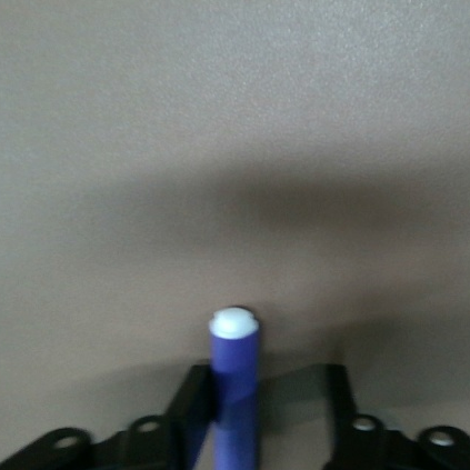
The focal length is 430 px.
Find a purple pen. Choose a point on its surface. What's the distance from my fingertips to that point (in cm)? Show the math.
Where the fingertips would meet: at (266, 389), depth ≈ 16.4 cm
Purple pen: at (235, 325), depth ≈ 13.9 cm
Ahead = object depth - fingertip depth = 13.9 - 16.4 = -2.5 cm
Right of the fingertips ≈ -0.8 cm
Down from the fingertips ≈ -3.1 cm
Distance = sqrt(ahead^2 + right^2 + down^2) = sqrt((-2.5)^2 + (-0.8)^2 + (-3.1)^2) = 4.1 cm
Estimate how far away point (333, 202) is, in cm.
13.4
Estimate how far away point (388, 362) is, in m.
0.15
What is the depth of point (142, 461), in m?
0.10
